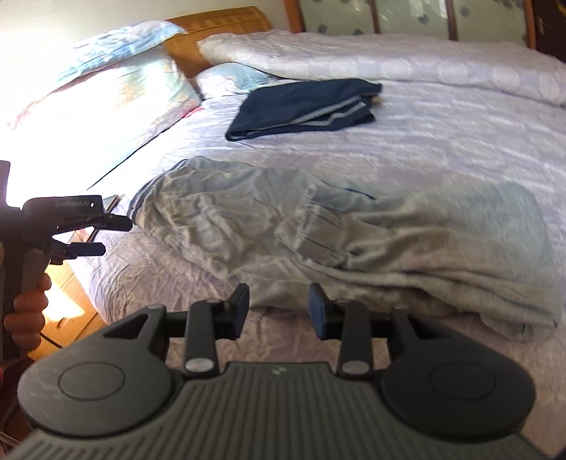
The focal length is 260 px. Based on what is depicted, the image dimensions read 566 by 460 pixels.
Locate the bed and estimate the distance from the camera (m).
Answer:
(442, 134), 0.399 m

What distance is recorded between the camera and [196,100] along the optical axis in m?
0.906

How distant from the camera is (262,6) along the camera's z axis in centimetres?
154.2

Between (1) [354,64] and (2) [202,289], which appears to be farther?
(1) [354,64]

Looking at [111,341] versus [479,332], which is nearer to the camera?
[111,341]

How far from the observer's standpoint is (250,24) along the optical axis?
1.399 m

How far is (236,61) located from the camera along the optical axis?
1021 millimetres

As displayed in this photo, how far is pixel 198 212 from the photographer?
30.4 centimetres

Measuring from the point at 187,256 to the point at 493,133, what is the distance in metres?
0.588

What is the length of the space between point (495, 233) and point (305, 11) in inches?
97.25

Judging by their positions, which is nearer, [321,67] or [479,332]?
[479,332]

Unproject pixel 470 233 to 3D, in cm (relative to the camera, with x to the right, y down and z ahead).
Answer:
(16.4, 0.5, 18.1)

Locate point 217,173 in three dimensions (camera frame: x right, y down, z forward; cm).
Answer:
(-8.1, -7.4, 35.4)

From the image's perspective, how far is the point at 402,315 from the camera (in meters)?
0.081

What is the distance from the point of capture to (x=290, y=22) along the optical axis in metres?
1.837

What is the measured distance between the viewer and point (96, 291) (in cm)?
29.5

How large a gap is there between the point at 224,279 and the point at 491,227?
0.793ft

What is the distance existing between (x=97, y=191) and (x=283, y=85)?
0.560 m
